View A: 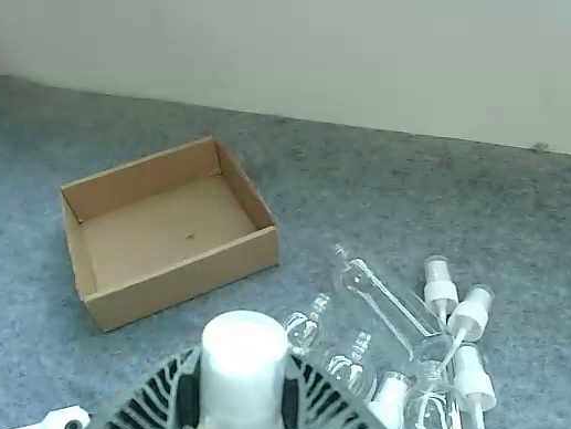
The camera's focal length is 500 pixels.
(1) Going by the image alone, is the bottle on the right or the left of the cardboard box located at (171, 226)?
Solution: right
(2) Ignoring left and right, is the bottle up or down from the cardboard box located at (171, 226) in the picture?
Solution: down
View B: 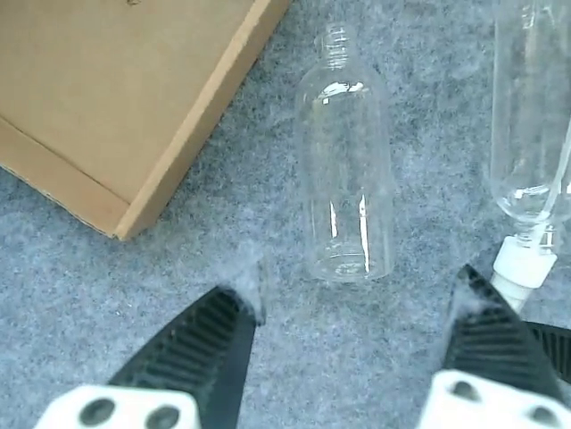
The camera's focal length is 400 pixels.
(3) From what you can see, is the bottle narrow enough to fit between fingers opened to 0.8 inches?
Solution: no
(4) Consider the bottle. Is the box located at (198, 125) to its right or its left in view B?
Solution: left
